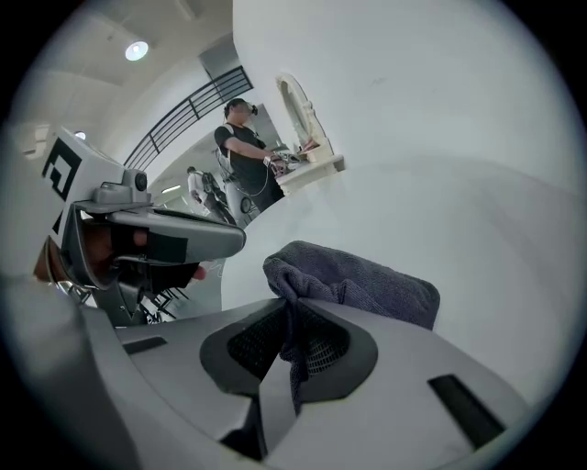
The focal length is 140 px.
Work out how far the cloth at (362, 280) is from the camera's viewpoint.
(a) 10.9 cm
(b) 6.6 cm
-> (a)
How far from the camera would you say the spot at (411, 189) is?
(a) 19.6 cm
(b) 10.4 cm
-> (a)
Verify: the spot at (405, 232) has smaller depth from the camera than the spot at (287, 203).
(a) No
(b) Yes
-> (b)
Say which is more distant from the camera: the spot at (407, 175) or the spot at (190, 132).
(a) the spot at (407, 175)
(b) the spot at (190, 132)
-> (b)
